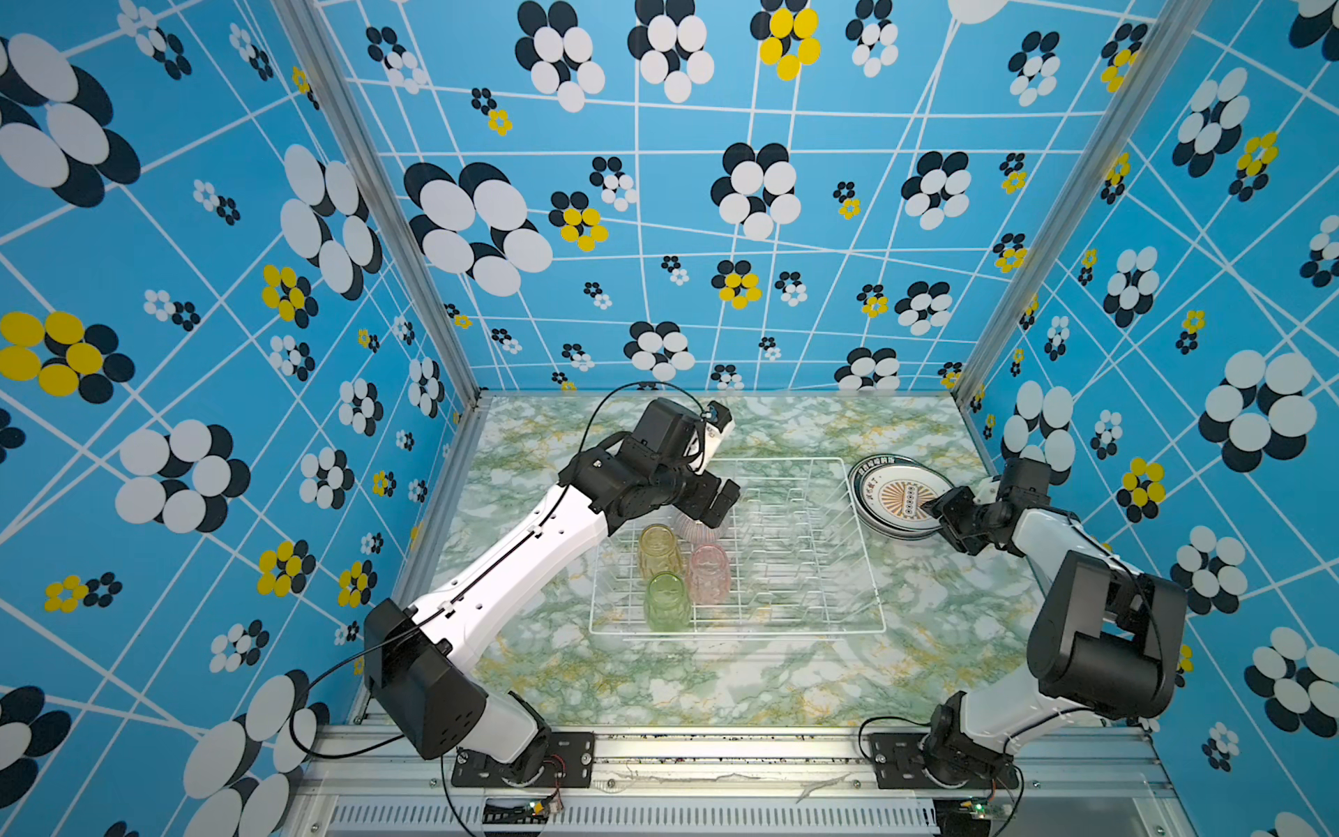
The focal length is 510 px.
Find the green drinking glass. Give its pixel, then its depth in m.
(669, 608), 0.791 m
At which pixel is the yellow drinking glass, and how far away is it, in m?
(659, 551), 0.843 m
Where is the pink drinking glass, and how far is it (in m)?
(709, 573), 0.829 m
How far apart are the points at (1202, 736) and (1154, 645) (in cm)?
41.7
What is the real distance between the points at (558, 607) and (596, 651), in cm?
10.8
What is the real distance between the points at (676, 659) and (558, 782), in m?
0.238
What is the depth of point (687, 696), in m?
0.813
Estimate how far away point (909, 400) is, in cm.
121.3
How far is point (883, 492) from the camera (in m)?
1.011
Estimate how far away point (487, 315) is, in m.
1.096
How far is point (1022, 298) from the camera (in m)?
1.019
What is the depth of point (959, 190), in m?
0.895
